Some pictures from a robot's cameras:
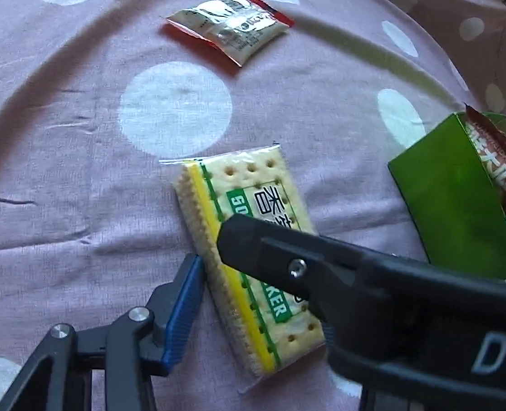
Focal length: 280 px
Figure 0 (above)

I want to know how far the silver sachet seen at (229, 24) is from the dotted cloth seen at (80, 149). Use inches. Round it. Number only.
5
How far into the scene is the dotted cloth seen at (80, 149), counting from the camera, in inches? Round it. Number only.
5
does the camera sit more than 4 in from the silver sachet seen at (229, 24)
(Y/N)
Y
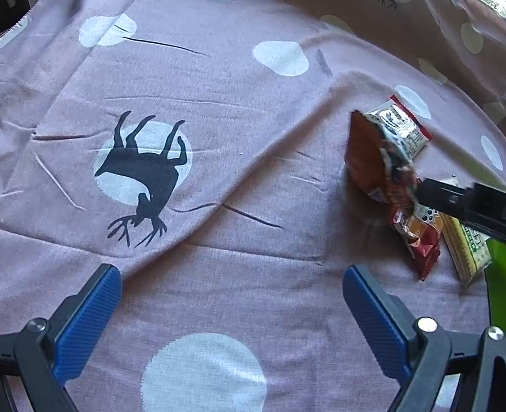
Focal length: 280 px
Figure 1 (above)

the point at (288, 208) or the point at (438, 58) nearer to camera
point at (288, 208)
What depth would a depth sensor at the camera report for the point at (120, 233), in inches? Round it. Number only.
6
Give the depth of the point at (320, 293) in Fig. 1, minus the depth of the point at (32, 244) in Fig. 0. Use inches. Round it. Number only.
3
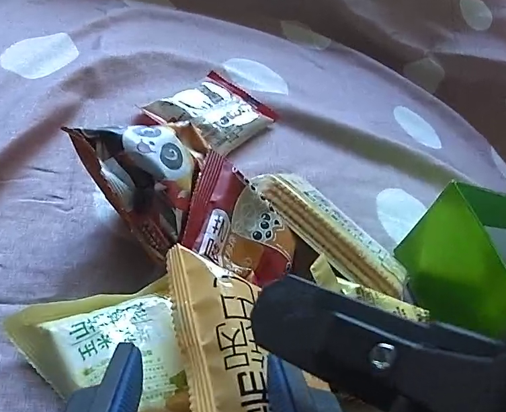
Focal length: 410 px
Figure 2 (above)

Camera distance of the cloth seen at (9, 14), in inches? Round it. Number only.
12
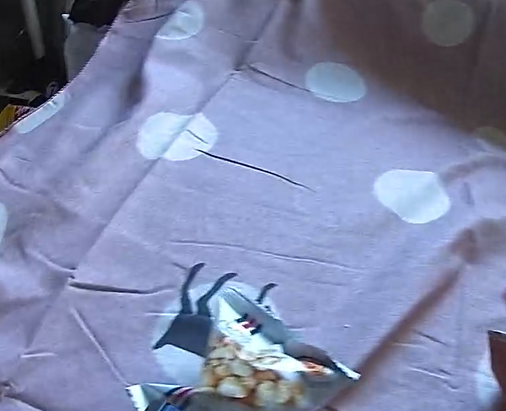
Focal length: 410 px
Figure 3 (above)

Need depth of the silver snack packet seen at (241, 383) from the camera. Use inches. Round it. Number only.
6
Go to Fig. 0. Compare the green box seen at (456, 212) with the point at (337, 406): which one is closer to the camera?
point at (337, 406)
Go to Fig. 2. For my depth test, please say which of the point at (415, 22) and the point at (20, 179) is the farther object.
point at (415, 22)
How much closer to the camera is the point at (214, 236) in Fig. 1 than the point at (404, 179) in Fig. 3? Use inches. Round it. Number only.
6
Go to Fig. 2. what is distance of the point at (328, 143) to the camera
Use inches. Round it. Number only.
14
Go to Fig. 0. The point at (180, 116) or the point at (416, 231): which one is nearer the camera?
point at (180, 116)
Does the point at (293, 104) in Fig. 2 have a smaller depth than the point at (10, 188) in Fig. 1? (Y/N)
N
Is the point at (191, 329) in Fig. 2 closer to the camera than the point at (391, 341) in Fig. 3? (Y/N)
Y
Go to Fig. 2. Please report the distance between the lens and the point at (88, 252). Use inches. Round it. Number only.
8
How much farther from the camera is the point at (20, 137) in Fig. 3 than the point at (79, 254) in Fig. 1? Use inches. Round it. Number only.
8
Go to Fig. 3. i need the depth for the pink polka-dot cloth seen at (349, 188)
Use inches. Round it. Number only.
12
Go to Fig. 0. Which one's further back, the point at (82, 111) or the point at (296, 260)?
point at (82, 111)
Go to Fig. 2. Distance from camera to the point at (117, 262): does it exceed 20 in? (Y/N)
N
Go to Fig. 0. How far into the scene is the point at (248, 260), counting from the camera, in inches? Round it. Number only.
3
